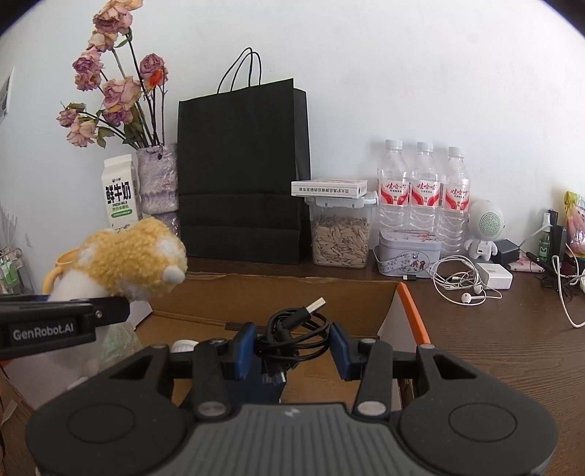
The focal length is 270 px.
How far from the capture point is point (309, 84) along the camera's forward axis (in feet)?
1.512

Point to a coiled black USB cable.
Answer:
(292, 331)

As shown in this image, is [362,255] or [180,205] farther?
[180,205]

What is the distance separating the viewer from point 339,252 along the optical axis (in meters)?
0.457

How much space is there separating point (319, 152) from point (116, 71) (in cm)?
67.5

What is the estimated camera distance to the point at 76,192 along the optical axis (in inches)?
28.87

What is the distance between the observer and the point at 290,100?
38.3cm

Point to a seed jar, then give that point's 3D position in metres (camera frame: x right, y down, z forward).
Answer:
[339,234], at (0.077, -0.050, 0.444)

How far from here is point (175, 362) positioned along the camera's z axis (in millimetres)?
86

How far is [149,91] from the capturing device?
0.341 meters

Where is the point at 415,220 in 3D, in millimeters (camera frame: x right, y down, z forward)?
(228, -81, 468)

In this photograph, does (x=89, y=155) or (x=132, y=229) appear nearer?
(x=132, y=229)

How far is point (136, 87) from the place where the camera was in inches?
14.74

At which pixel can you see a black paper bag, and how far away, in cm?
(241,171), 45.8 cm

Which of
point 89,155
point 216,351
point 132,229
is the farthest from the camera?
point 89,155

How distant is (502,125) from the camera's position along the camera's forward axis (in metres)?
0.380

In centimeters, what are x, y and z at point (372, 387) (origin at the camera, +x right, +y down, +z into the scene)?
(2.1, 3.3, 6.6)

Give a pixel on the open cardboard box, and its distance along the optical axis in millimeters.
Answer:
[263, 297], 287 millimeters

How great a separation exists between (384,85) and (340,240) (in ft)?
1.070

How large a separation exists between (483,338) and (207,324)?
339 mm

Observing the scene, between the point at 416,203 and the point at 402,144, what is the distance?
115mm

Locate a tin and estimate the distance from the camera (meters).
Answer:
(408, 252), 0.410 meters
